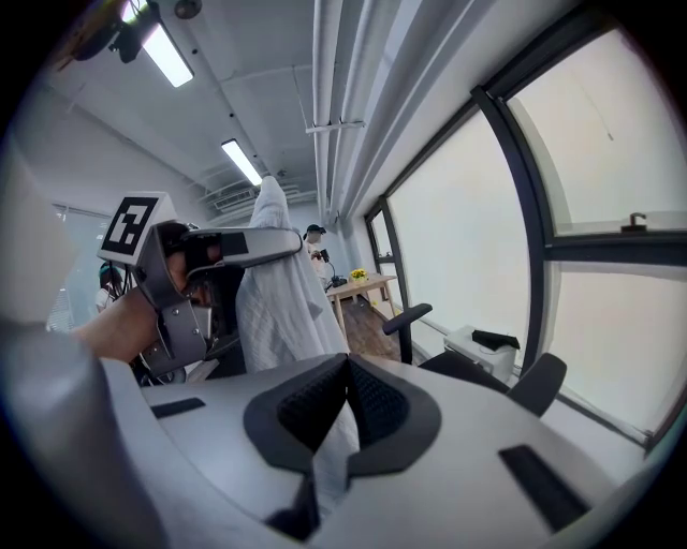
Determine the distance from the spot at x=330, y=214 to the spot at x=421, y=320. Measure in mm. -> ~2502 mm
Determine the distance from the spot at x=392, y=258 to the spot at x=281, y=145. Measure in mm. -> ~2781 mm
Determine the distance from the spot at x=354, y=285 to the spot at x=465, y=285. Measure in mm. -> ~1073 mm
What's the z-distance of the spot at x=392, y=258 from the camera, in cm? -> The depth is 239.7 cm.
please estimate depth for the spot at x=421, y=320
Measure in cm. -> About 189.2 cm.
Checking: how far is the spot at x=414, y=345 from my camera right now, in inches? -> About 59.5 in from the camera.
